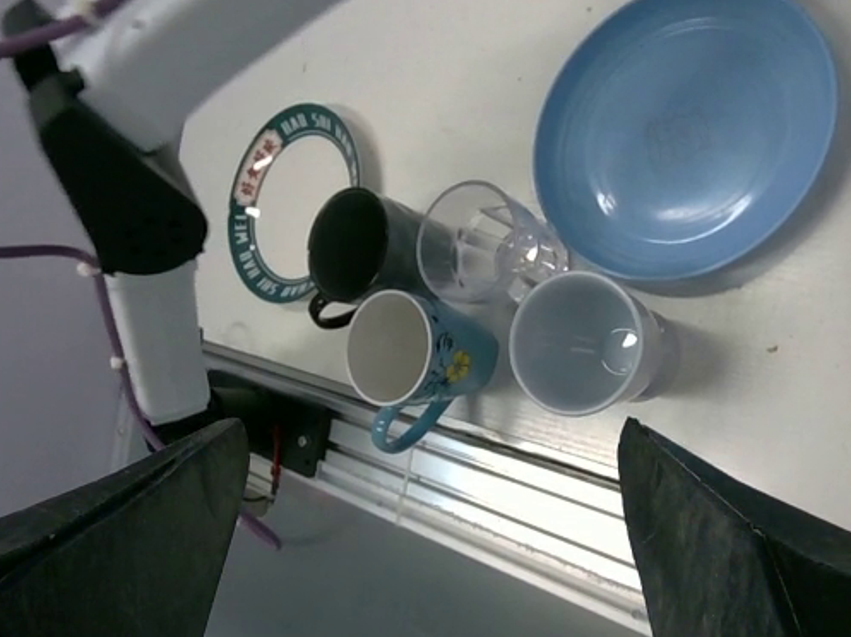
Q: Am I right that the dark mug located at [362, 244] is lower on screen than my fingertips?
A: no
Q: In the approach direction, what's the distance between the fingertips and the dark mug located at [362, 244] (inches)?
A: 13.8 inches
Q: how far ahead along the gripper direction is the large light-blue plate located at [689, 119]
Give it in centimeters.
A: 33.4 centimeters
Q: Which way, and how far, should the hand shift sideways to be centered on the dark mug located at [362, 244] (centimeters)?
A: 7.5 centimeters to the left
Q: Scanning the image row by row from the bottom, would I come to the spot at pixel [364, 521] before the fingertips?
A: yes
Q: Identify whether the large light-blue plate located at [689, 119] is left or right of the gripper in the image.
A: right
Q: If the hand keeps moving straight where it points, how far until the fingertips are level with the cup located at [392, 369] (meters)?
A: 0.232 meters
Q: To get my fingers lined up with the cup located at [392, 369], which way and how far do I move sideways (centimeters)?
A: 4.2 centimeters to the left
